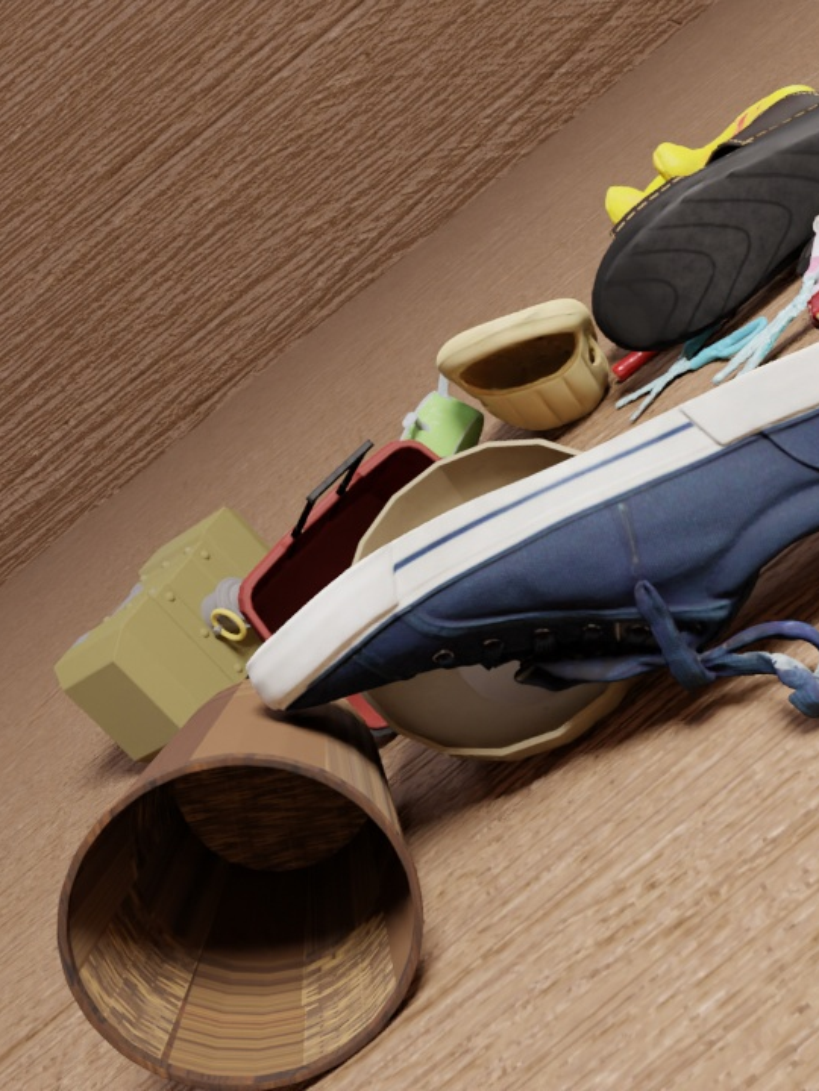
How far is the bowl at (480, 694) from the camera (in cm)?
64.3
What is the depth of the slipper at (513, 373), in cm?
102.6
